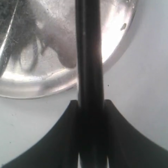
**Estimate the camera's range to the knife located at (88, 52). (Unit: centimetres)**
Somewhere near 10.1 centimetres.

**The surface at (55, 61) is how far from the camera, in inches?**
8.1 inches.

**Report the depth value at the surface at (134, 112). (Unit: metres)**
Around 0.203 metres.

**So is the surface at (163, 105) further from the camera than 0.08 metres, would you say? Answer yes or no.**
Yes

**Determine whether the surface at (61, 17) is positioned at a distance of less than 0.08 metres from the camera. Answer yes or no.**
No

